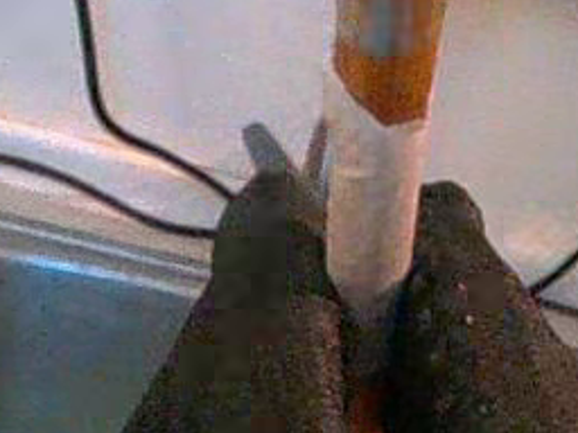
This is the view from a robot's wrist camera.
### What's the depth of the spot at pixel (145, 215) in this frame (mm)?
Approx. 513 millimeters

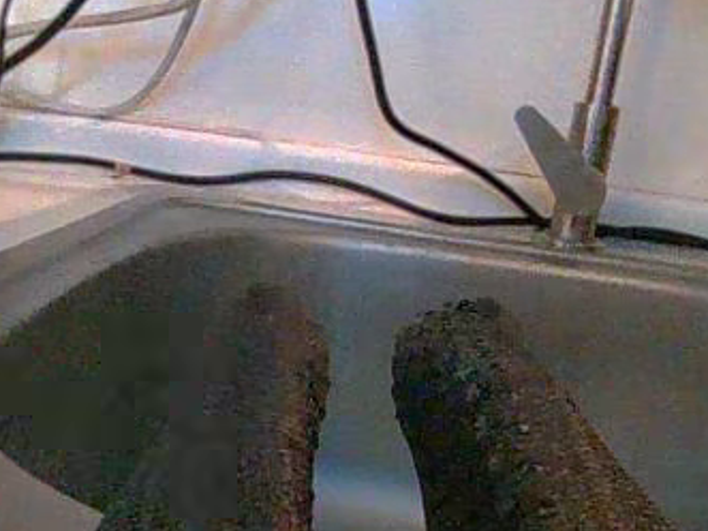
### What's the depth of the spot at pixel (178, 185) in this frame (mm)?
Approx. 561 millimeters

